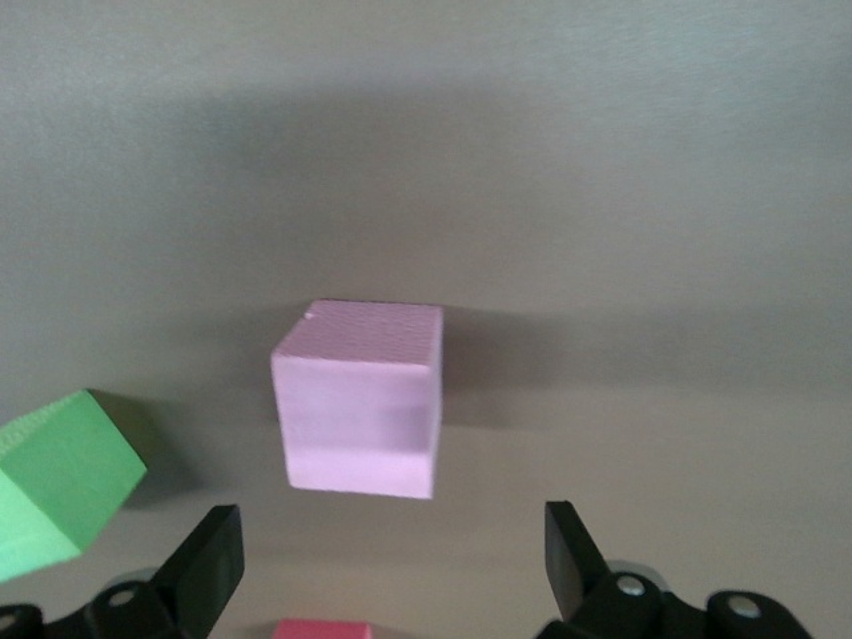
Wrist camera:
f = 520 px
<question>From the camera's view, the green block at pixel 69,469 is not on which side of the pink block at pixel 356,369: left or right?</question>
<answer>right</answer>
<question>A pointer held at the green block at pixel 69,469 should indicate the pink block at pixel 356,369. Which way in the image does it aim horizontally, left or right?</question>
<answer>right</answer>
